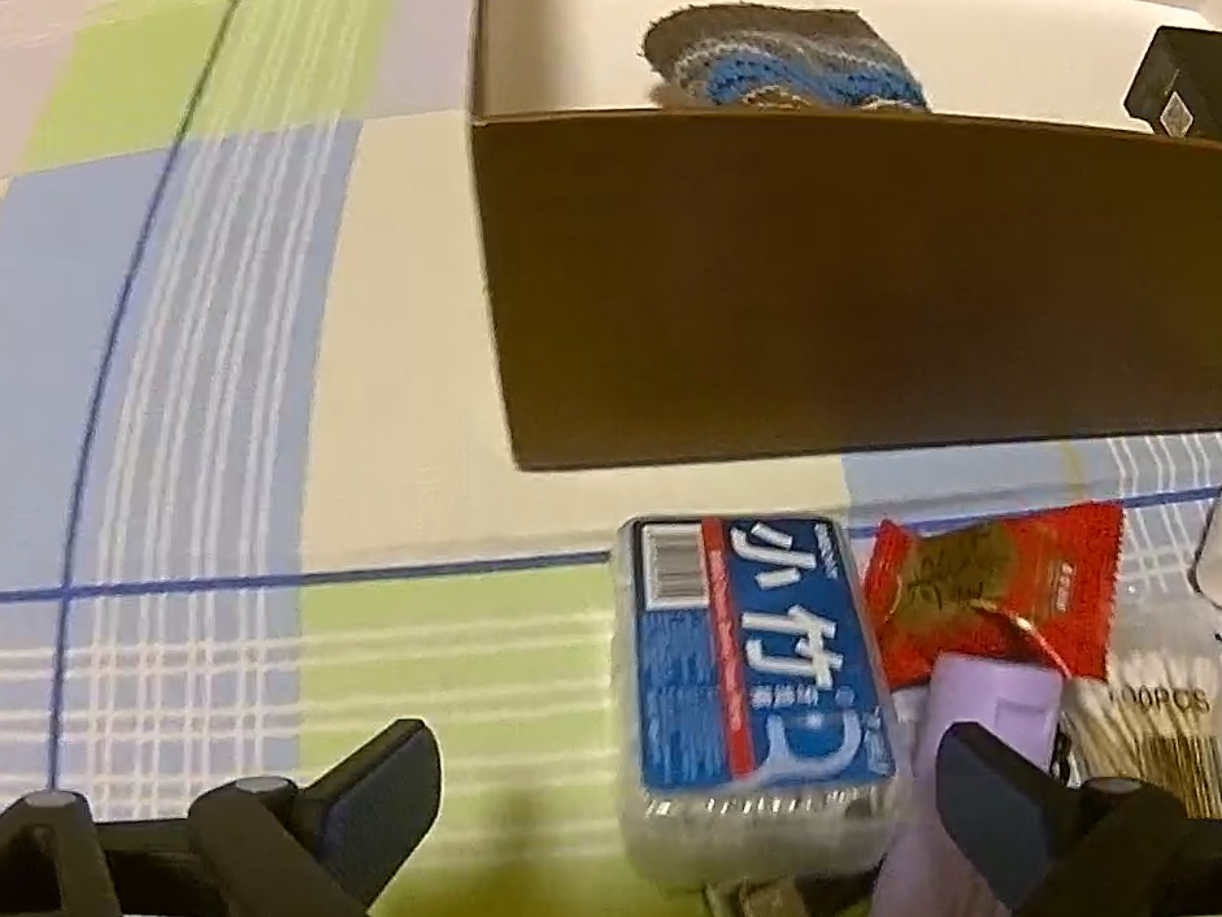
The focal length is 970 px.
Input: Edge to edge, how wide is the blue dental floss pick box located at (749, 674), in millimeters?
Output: It measures about 54 mm.
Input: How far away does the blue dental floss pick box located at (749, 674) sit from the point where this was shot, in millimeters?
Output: Looks like 194 mm.
